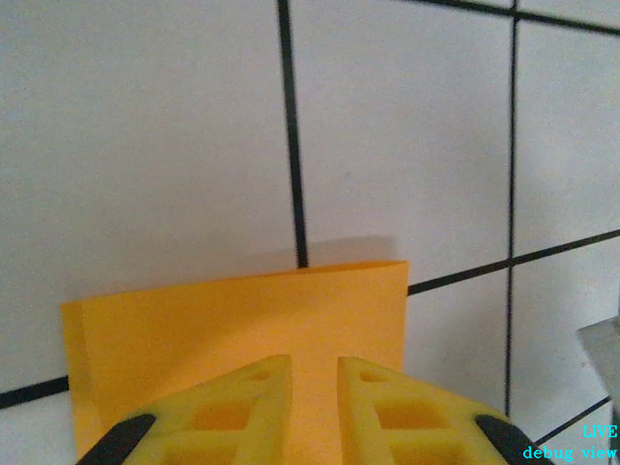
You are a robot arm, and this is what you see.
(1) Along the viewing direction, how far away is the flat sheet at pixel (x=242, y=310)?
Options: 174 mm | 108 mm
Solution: 108 mm
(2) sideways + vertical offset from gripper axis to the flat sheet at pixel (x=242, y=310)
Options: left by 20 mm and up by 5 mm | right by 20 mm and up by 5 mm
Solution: left by 20 mm and up by 5 mm
